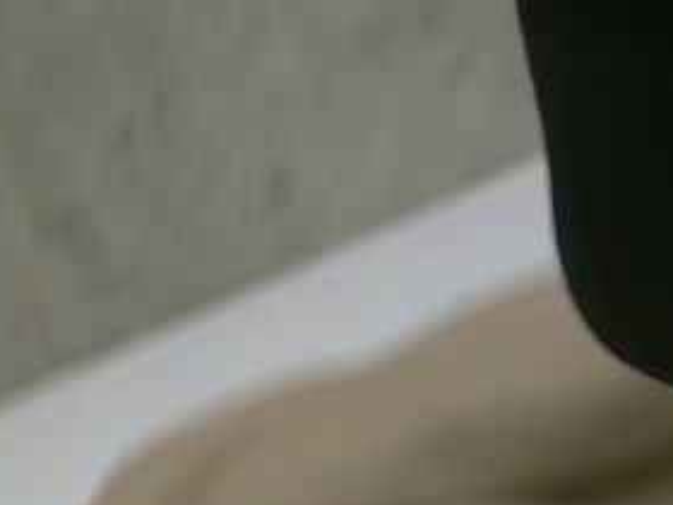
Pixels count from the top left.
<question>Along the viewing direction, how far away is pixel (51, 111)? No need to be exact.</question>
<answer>66 centimeters</answer>
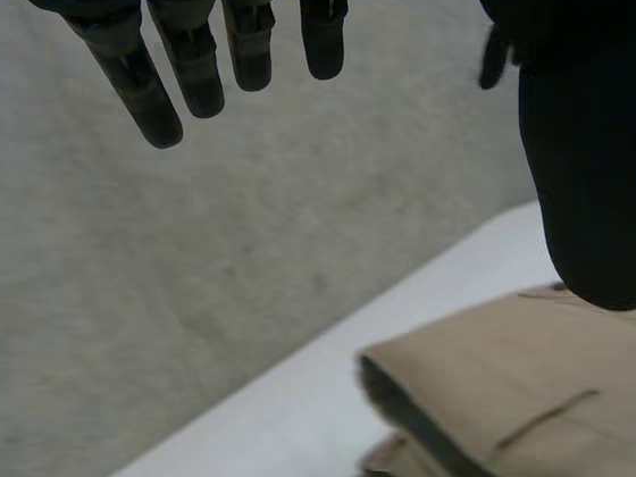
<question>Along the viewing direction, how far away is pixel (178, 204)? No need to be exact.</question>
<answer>61 centimeters</answer>
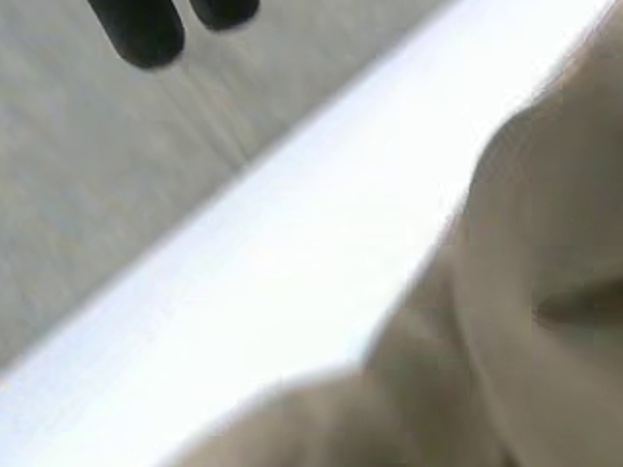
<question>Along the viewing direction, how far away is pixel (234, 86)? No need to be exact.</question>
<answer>67 centimeters</answer>
